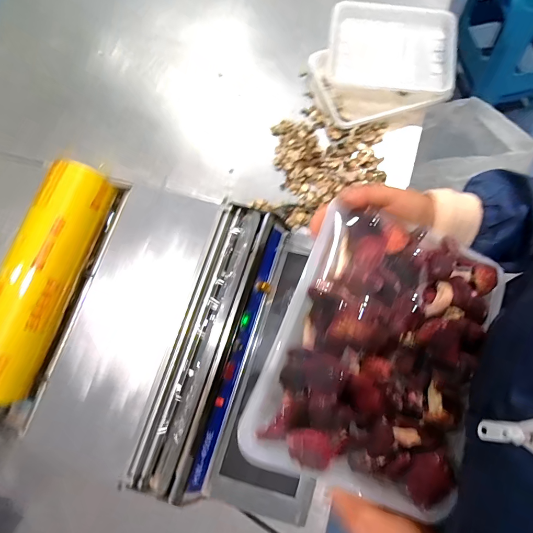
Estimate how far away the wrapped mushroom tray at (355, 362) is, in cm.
32.3
